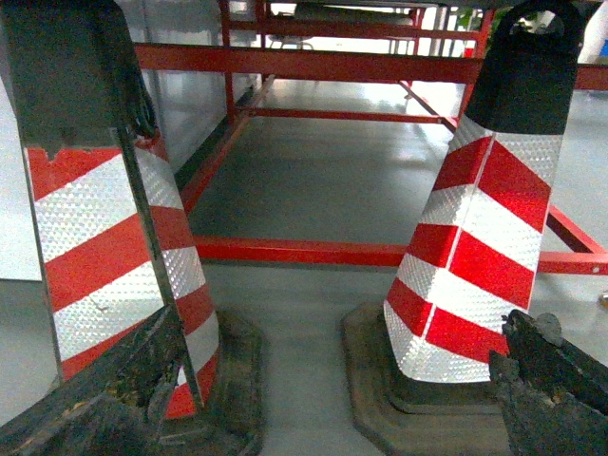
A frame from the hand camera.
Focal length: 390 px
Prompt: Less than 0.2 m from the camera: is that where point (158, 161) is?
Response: No

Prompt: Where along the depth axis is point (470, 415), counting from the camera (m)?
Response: 0.654

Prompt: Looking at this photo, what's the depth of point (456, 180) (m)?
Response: 0.540

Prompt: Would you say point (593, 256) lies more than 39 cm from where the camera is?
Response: Yes

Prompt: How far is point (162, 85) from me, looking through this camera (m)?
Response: 1.173

